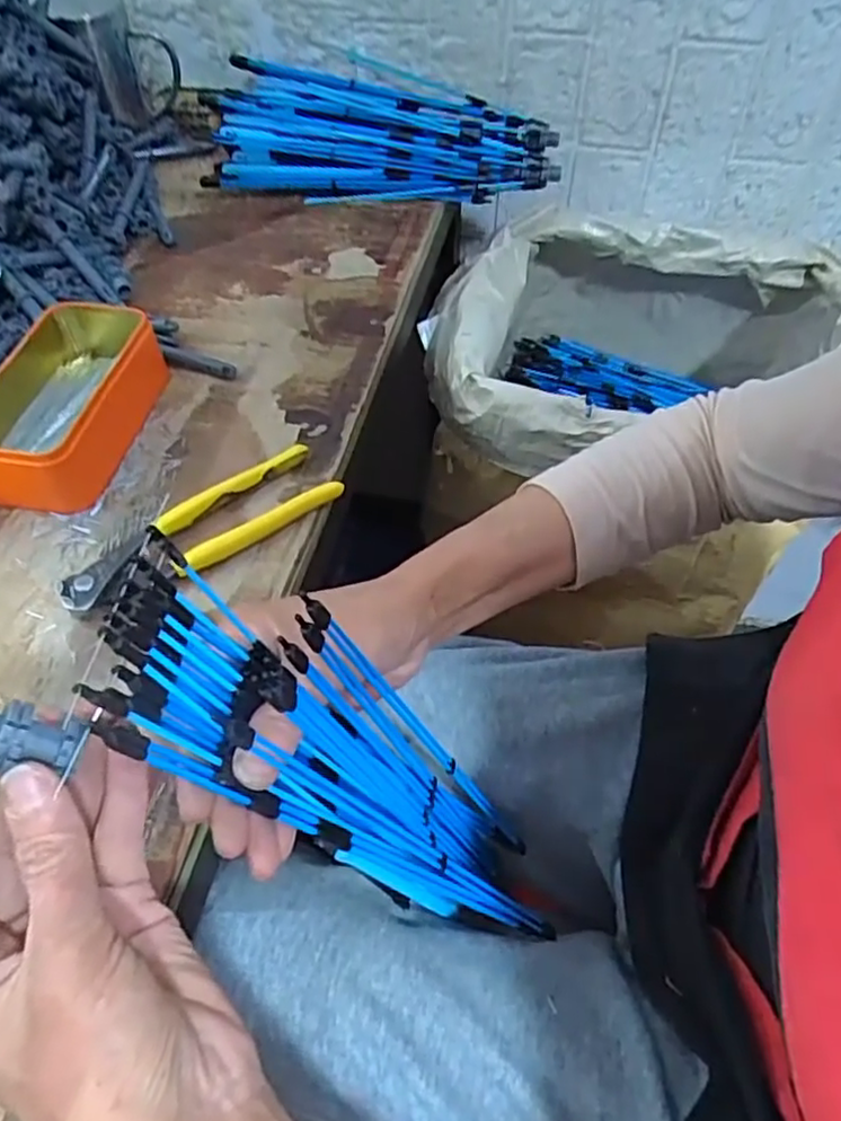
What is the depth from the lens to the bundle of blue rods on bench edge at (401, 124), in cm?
66.2
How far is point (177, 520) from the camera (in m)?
0.41
